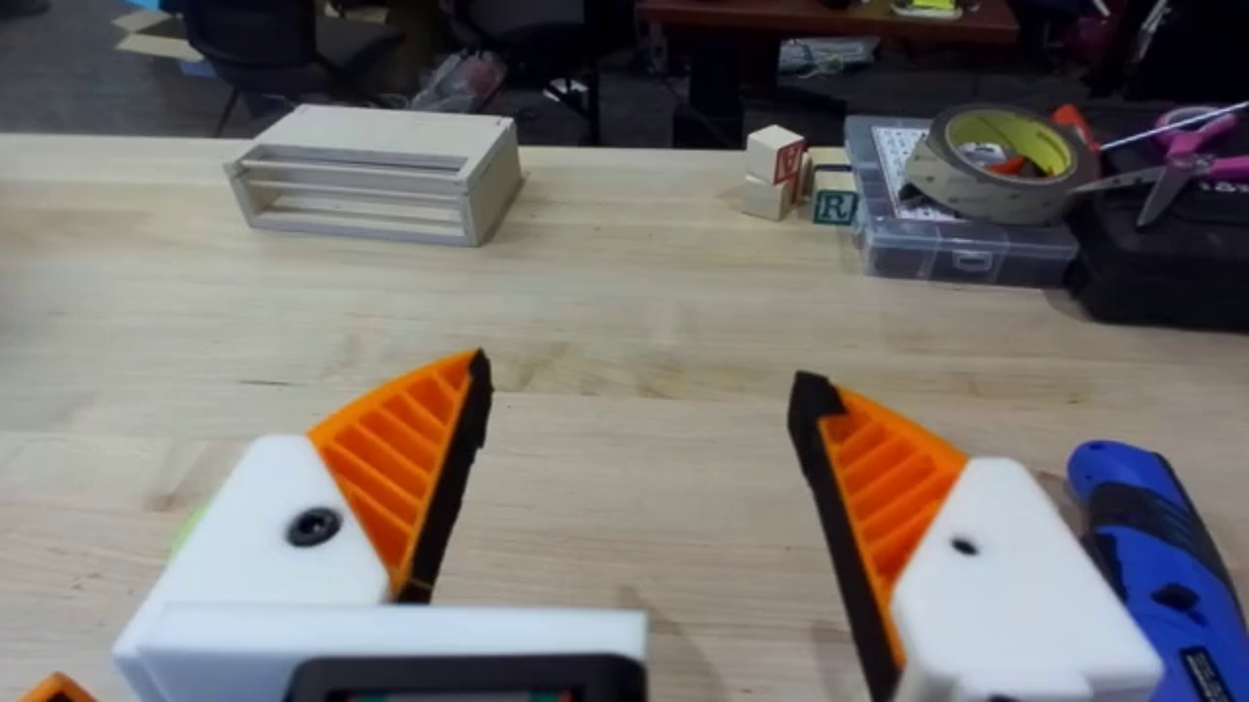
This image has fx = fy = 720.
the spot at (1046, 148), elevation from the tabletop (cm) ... 6.2
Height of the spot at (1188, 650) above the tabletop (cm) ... 4.0
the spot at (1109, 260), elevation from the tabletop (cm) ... 4.2
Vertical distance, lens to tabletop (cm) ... 28.4
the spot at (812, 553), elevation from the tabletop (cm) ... 0.0
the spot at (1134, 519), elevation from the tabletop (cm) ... 3.3
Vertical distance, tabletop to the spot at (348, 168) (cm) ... 4.2
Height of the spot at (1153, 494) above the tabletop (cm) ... 3.5
